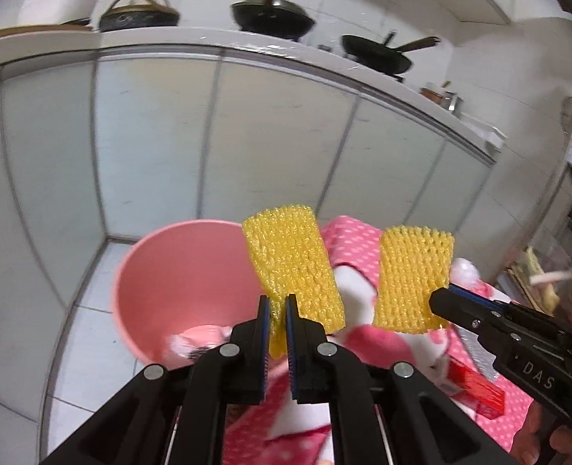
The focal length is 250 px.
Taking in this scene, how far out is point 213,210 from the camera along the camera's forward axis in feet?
2.593

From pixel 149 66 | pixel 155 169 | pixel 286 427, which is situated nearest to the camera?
pixel 286 427

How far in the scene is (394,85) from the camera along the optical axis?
0.589 m

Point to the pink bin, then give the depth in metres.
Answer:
[169, 289], 0.324 metres

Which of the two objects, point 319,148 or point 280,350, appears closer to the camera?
point 280,350

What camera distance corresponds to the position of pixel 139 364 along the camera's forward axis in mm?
520

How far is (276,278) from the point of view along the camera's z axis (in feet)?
0.406

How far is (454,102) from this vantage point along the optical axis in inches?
33.14

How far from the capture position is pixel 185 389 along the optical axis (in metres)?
0.064

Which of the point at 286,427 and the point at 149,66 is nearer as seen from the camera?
the point at 286,427

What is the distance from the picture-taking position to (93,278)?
657mm

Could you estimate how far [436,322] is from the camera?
0.449 feet

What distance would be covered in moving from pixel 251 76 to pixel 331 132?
282mm

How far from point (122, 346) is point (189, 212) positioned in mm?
482

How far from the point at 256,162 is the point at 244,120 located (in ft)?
0.439

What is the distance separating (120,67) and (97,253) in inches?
24.93

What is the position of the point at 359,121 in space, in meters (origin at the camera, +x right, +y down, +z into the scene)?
(0.220, -0.334, 0.667)

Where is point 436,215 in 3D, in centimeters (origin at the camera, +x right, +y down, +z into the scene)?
(66.6, -7.9, 94.5)

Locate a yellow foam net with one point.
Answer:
(292,265)
